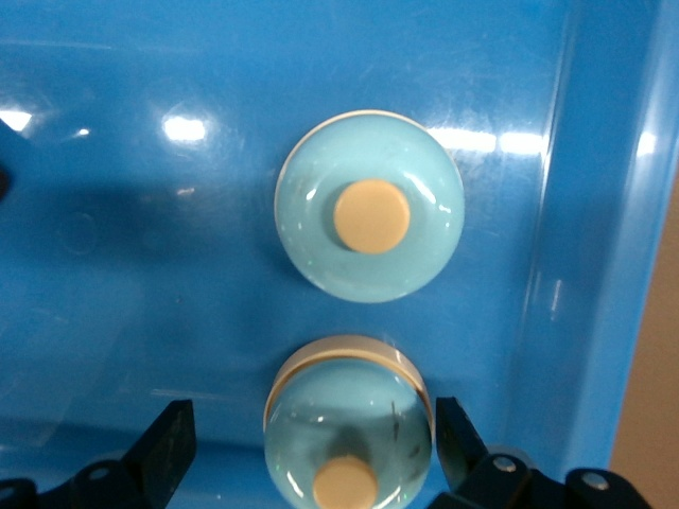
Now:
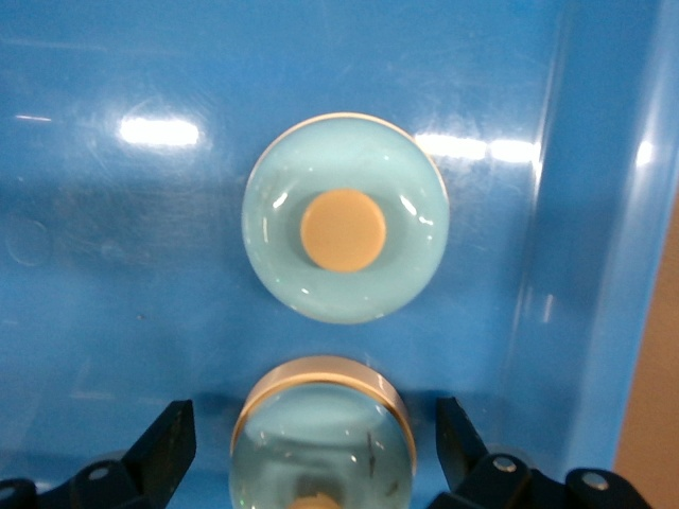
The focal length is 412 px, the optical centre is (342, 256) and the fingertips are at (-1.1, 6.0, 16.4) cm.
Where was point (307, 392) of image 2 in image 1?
[333, 367]
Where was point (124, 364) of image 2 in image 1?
[162, 344]
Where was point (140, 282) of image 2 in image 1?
[178, 268]
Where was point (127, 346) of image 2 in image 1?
[165, 328]
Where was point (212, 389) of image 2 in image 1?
[245, 367]
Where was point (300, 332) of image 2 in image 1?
[326, 313]
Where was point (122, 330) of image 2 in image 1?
[161, 313]
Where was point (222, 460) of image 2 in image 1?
[253, 434]
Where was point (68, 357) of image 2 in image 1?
[111, 339]
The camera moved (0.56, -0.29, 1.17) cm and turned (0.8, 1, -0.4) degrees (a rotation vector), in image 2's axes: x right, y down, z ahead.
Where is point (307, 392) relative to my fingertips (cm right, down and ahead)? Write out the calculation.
In image 1: (333, 367)
Lens distortion: small
With the camera's turn undone = (333, 367) rotated by (-0.8, -1, 0.4) degrees = (325, 373)
Disparity in y = 373 - 392 = -19 px
Pixels from centre = 373 - 256 = 117 px
Depth = (focal length * move down - pixels from centre * move ahead) / disparity = (412 * (-0.29) - 117 * 1.17) / (-19) = (-119.48 - 136.89) / (-19) = -256.37 / (-19) = 13.5 cm
Right of the camera = (x - centre x) * depth / focal length = (307 - 342) * 13.5 / 412 = -1.1 cm
Down from the camera = (y - centre y) * depth / focal length = (392 - 256) * 13.5 / 412 = 4.5 cm
Offset = (right, down, depth) - fingertips = (-1.1, 4.5, 13.5) - (-1.1, 6.0, 16.4) = (0.0, -1.5, -2.9) cm
Is that point where the fingertips would close? no
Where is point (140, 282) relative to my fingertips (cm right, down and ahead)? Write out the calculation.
In image 1: (178, 268)
Lens distortion: small
With the camera's turn undone = (178, 268) rotated by (-0.8, -1, 0.4) degrees = (169, 273)
Disparity in x = 169 - 140 = 29 px
Pixels from centre = 169 - 342 = -173 px
Depth = (focal length * move right - pixels from centre * move ahead) / disparity = (412 * 0.56 - (-173) * 1.17) / 29 = (230.72 - (-202.41)) / 29 = 433.13 / 29 = 14.9 cm
Right of the camera = (x - centre x) * depth / focal length = (140 - 342) * 14.9 / 412 = -7.3 cm
Down from the camera = (y - centre y) * depth / focal length = (282 - 256) * 14.9 / 412 = 0.9 cm
Offset = (right, down, depth) - fingertips = (-7.3, 0.9, 14.9) - (-1.1, 6.0, 16.4) = (-6.2, -5.1, -1.5) cm
Is that point where the fingertips would close? no
